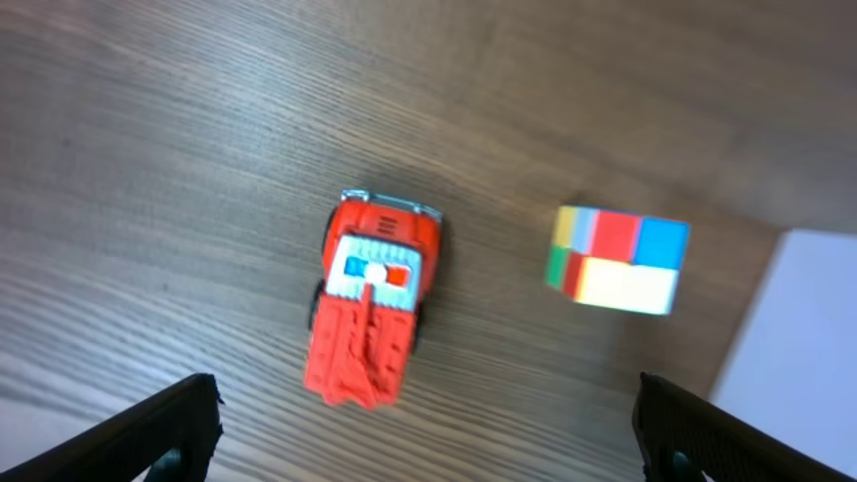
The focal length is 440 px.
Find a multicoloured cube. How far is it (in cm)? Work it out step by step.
Pixel: (617, 249)
Opposite edges: (550, 249), (679, 270)
Size in pixels = sqrt((679 - 550)^2 + (270 - 249)^2) = 131 px
True size ≈ 6.9 cm
Distance = focal length * true size / size in pixels = 440 * 6.9 / 131 = 23.2 cm
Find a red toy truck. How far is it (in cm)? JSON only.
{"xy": [382, 236], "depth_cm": 21.2}
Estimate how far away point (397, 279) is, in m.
0.195
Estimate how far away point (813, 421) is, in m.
0.201
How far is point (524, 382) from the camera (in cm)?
27.8
